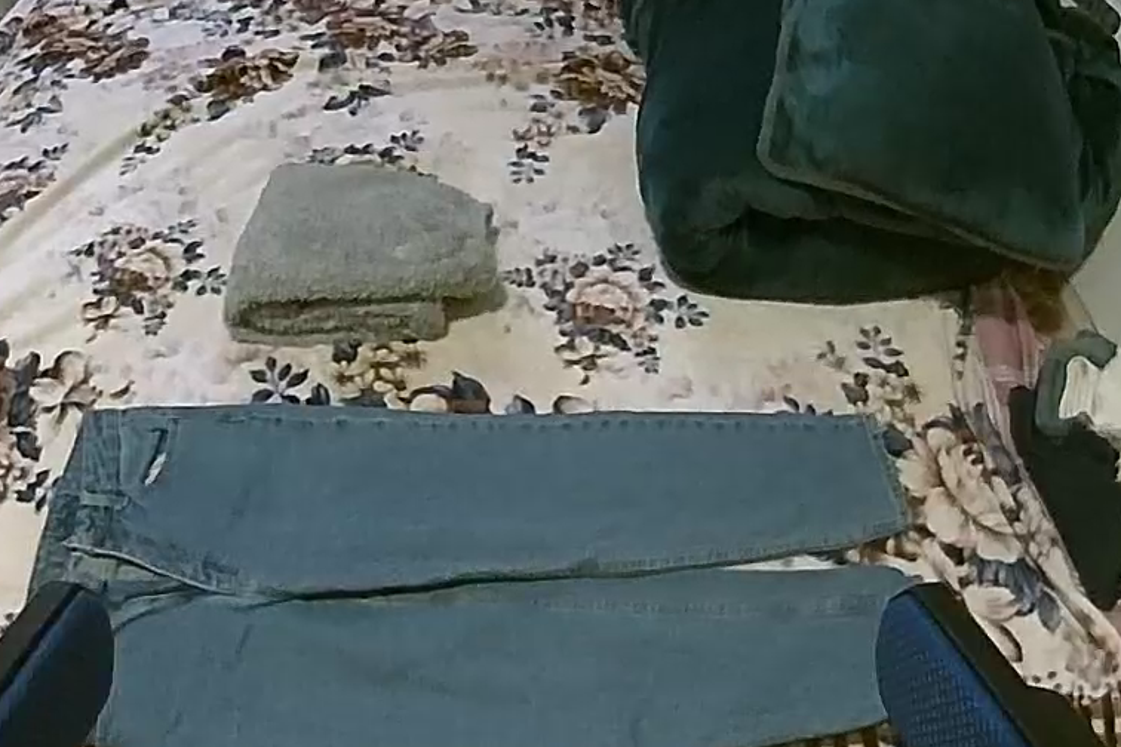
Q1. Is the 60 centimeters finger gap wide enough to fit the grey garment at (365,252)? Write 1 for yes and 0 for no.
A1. 1

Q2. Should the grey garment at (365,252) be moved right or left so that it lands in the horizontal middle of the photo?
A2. Right

